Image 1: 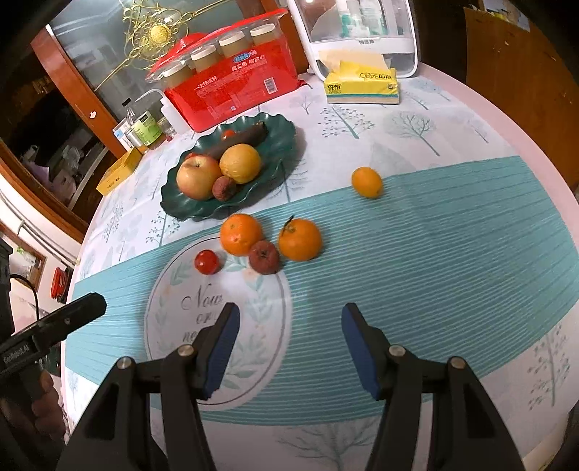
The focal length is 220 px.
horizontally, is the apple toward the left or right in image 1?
Left
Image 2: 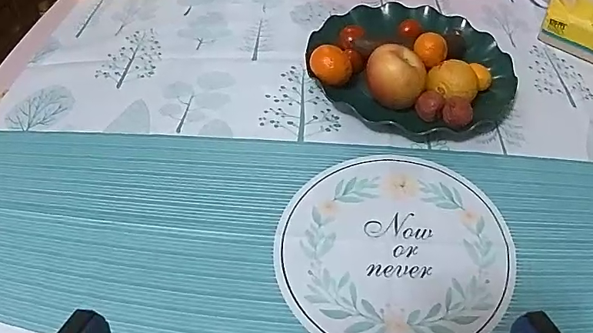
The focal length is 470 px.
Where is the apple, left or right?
Right
